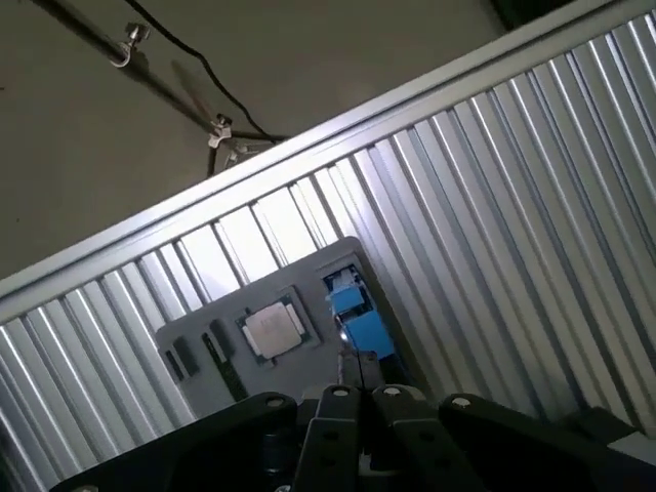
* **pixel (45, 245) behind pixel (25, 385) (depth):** 31 inches
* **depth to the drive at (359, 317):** 8 inches
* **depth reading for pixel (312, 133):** 14 inches
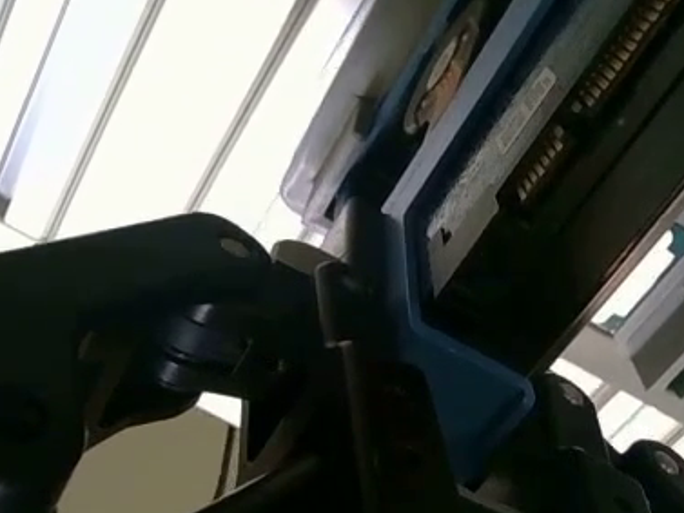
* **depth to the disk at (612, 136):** 4 inches
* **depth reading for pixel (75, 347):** 3 inches
